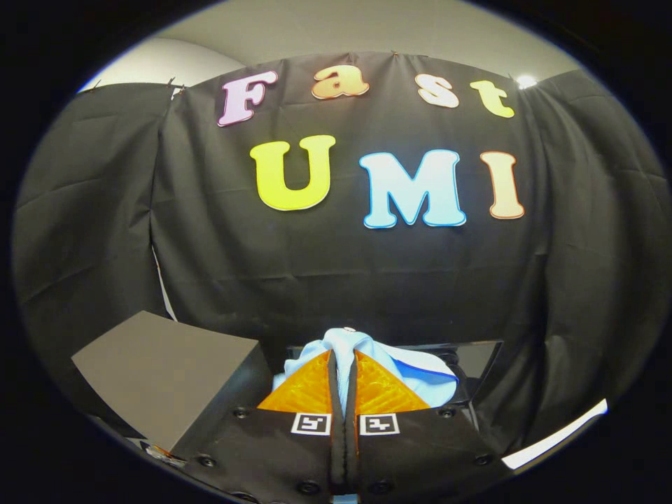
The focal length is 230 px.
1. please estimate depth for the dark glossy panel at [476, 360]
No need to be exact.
Looks like 28 centimeters.
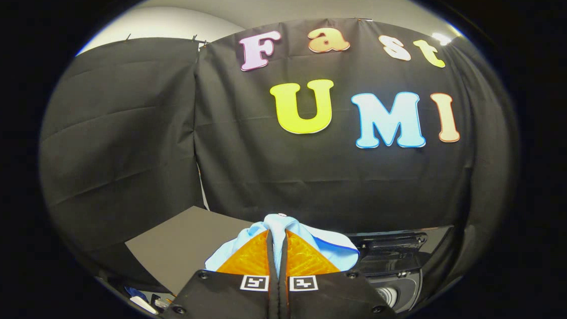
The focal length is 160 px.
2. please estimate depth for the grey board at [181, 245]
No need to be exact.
Looks like 28 centimeters.
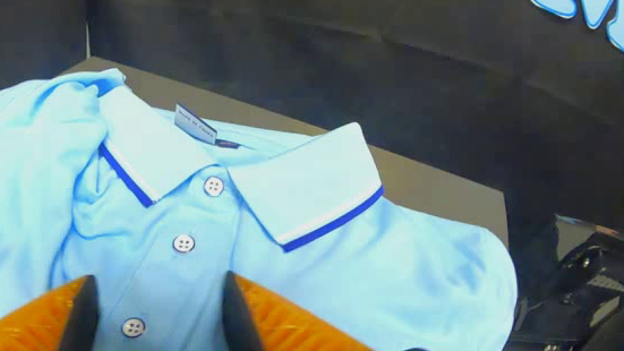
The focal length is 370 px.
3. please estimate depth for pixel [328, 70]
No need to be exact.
Looks like 75 centimeters.
